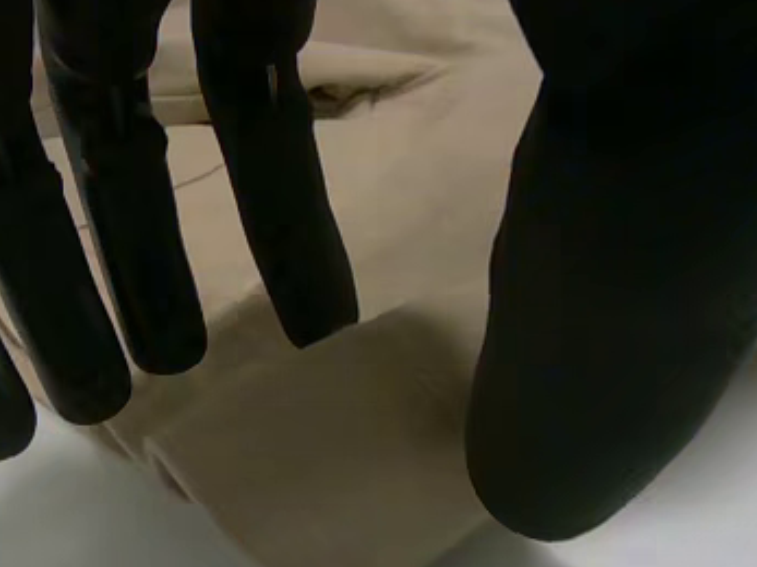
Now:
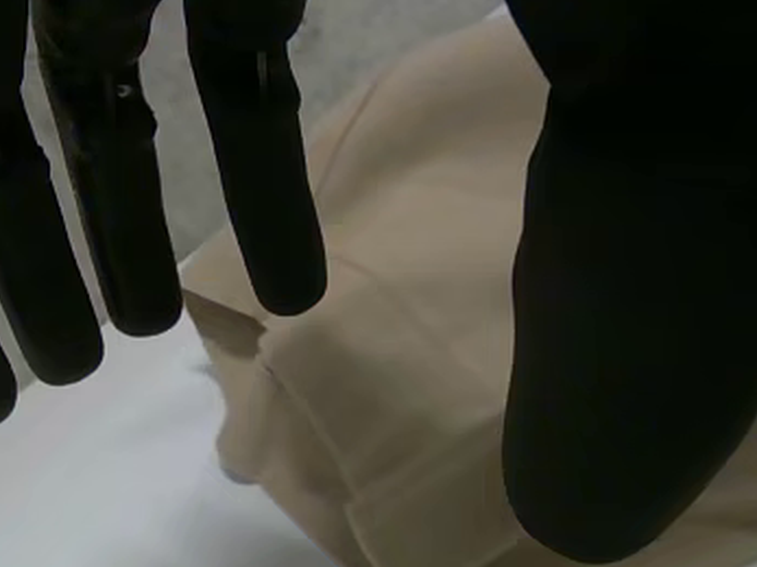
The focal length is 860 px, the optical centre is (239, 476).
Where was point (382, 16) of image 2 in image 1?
out of view
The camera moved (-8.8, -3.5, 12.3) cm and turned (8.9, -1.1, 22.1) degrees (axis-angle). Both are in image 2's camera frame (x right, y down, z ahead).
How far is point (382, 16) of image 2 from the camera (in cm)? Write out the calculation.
In image 1: out of view, so can't triangulate
Depth by eye ≈ 62.7 cm
